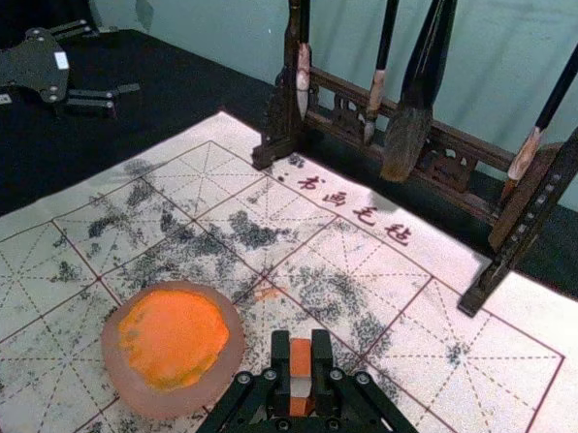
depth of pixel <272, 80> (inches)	22.2
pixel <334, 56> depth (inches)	18.7
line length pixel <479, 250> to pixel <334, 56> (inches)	11.4
